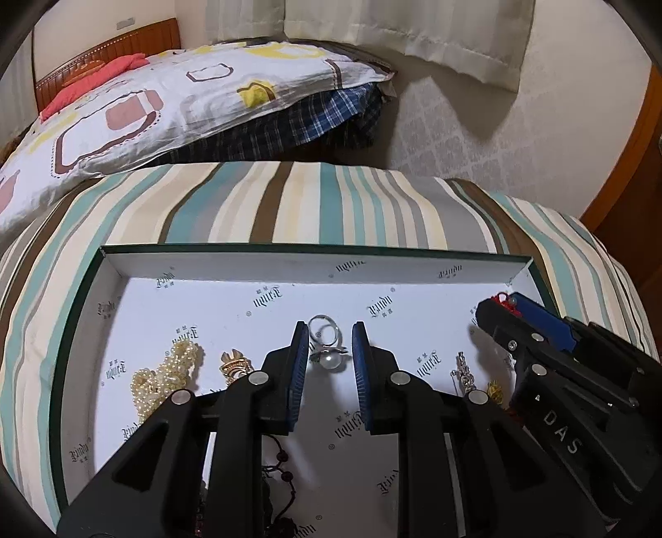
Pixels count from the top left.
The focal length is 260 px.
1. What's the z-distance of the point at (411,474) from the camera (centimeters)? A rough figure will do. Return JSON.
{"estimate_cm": 4}
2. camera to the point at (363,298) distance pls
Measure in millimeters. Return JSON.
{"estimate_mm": 162}
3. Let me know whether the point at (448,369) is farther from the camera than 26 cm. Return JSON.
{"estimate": false}
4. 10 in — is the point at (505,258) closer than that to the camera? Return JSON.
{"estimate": true}
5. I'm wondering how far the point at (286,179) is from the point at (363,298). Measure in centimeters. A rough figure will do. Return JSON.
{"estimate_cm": 14}
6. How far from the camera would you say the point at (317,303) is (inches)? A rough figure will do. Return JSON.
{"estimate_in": 6}
